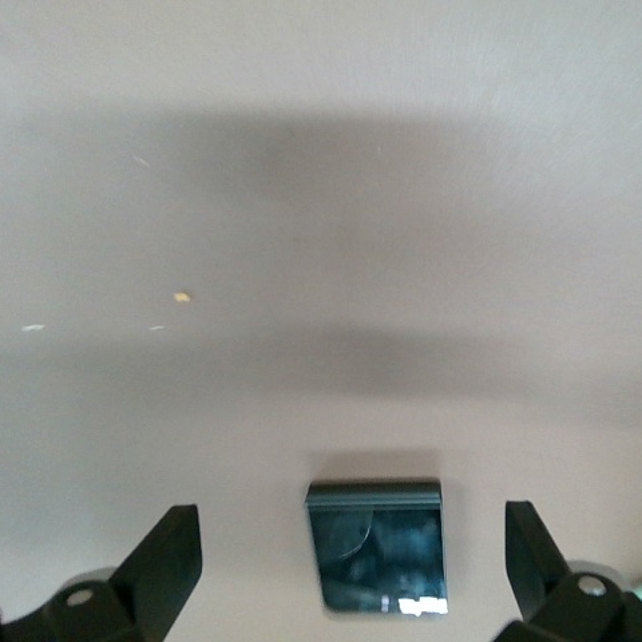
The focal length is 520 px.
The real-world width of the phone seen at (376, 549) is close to 71 millimeters.
